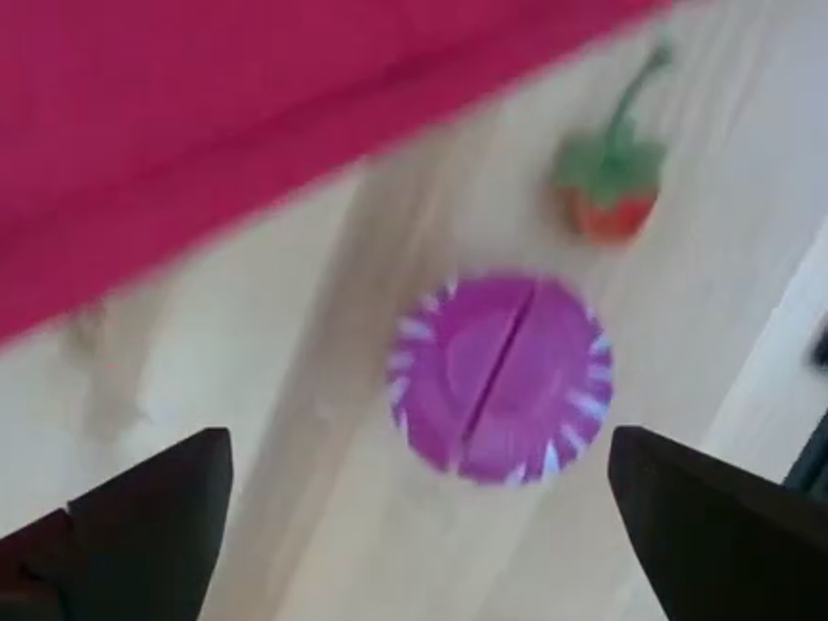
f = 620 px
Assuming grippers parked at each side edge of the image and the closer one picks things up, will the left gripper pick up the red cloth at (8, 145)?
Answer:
yes
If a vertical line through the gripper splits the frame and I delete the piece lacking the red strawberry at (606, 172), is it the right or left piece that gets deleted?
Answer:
left
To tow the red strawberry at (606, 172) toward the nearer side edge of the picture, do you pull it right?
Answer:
yes
